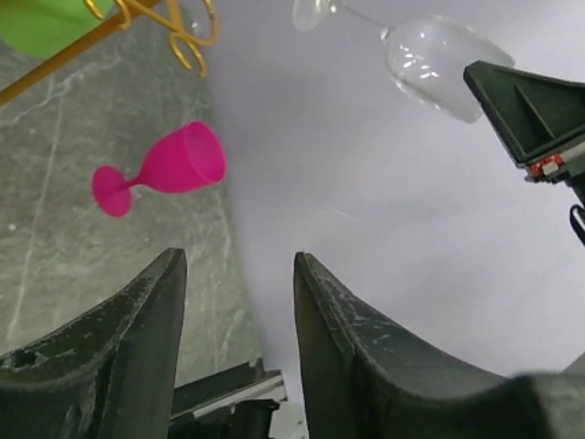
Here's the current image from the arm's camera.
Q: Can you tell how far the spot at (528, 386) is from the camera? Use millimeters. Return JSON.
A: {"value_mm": 38}
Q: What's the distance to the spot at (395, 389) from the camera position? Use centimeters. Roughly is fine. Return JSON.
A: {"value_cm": 6}
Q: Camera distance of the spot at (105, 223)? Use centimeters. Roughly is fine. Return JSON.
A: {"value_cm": 70}
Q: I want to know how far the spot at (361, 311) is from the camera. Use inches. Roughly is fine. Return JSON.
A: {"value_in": 4}
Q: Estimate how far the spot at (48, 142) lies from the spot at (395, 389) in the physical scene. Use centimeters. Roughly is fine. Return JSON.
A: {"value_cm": 67}
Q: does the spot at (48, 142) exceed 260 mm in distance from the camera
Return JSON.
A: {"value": true}
